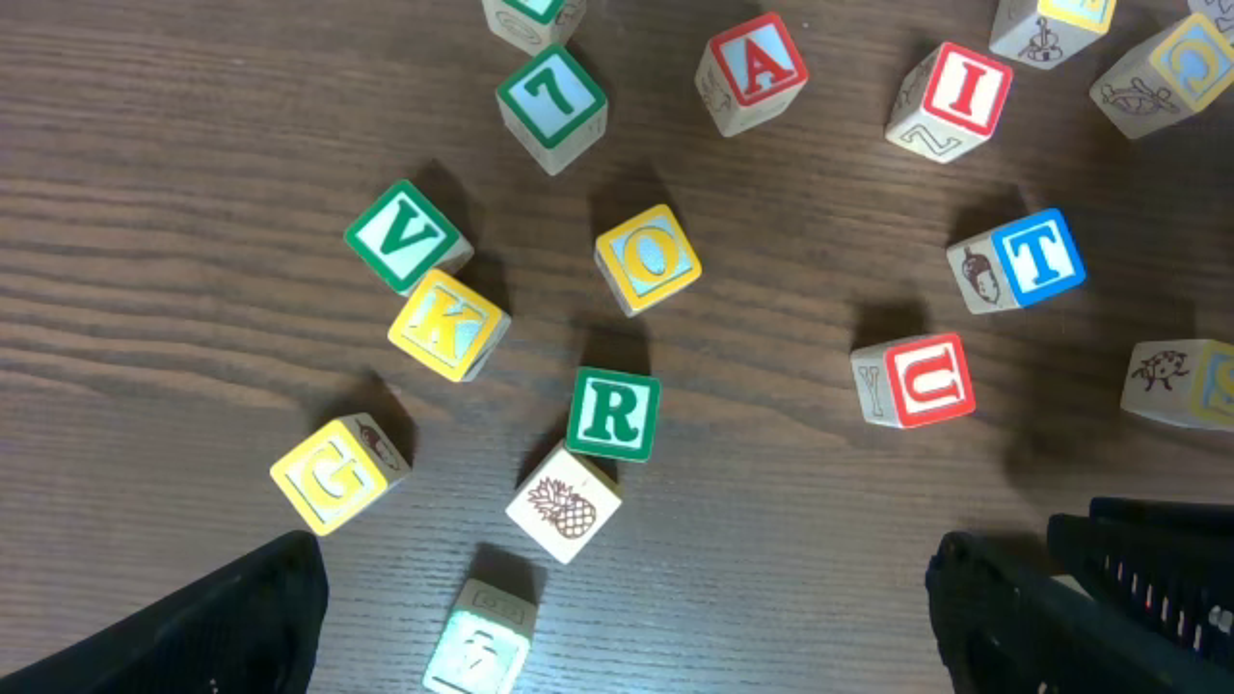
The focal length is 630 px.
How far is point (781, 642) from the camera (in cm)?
25.2
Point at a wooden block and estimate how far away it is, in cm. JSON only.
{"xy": [336, 473], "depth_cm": 21.4}
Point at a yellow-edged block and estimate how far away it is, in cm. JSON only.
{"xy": [452, 324], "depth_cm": 21.8}
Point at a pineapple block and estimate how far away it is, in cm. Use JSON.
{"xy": [567, 500], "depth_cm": 21.9}
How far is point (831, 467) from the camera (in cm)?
25.6
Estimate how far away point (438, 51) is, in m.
0.252
